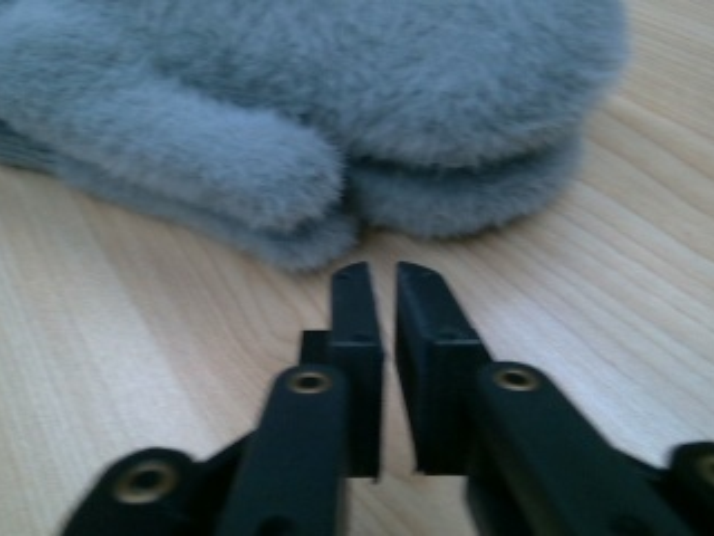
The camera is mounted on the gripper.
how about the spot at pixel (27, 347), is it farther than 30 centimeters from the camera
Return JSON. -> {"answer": false}
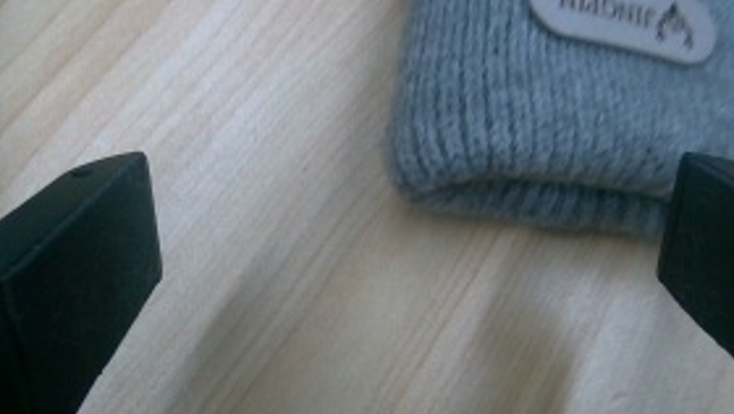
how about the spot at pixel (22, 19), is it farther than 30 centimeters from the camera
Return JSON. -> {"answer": false}
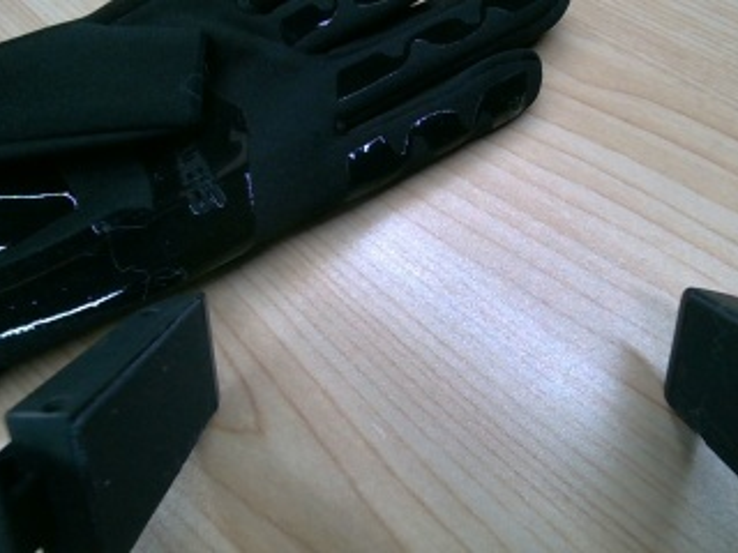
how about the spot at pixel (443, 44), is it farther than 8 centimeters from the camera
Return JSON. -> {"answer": true}
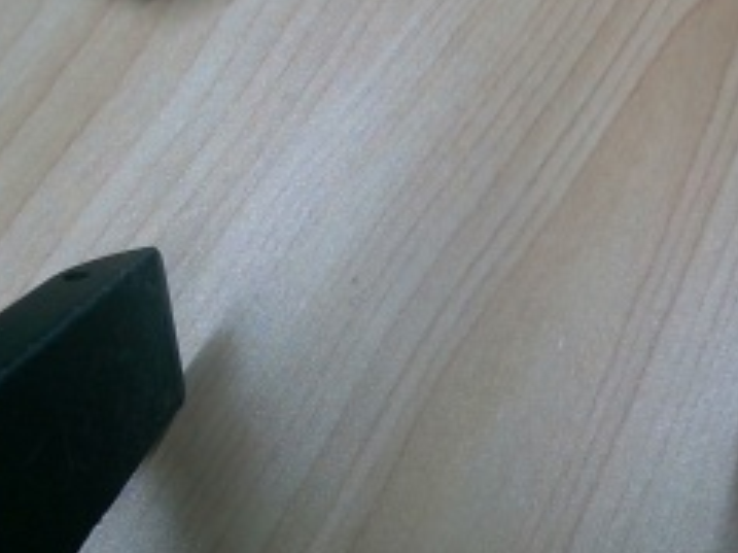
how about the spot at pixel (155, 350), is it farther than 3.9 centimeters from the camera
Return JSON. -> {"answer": true}
